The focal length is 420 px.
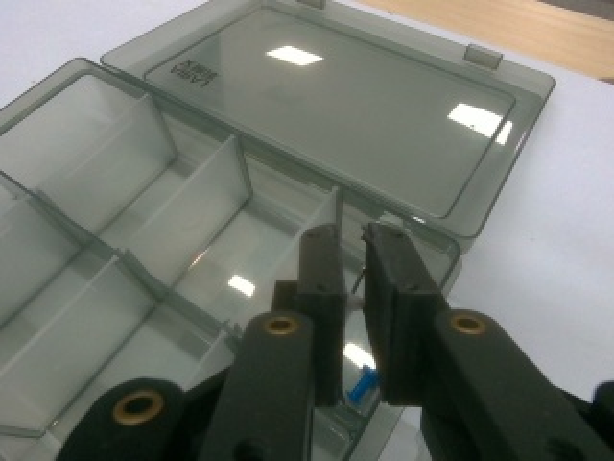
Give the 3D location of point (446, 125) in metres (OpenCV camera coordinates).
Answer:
(0.075, -0.056, 0.222)

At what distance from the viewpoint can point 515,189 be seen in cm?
20.2

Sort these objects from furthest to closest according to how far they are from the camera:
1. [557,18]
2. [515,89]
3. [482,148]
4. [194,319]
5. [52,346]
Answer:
[557,18] → [515,89] → [482,148] → [194,319] → [52,346]

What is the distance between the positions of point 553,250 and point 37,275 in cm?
22.5

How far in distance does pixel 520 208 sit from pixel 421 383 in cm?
15.1

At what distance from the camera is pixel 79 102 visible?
0.20 meters

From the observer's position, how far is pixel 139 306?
0.17 meters

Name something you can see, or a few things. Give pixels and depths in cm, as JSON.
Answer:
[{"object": "box", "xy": [100, 221], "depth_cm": 19.5}]

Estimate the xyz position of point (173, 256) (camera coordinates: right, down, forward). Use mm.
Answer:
(-54, 11, 171)

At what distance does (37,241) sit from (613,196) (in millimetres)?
259

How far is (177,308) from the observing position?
0.17 meters

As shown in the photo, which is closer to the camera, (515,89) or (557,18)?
(515,89)

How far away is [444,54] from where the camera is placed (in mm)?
251

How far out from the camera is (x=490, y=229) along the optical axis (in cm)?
19.1

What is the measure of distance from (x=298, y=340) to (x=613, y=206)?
198mm

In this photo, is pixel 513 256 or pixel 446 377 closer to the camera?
pixel 446 377

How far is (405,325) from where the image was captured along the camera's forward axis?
72mm

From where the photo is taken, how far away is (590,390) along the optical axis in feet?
0.51
